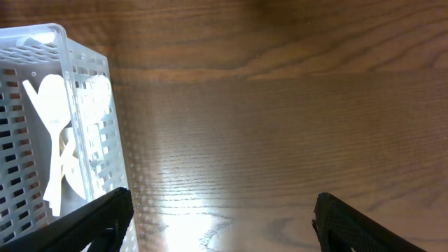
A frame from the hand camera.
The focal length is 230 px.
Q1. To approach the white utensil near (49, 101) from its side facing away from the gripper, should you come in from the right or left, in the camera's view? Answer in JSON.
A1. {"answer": "left"}

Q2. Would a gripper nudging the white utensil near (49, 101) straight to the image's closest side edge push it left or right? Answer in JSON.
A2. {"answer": "left"}

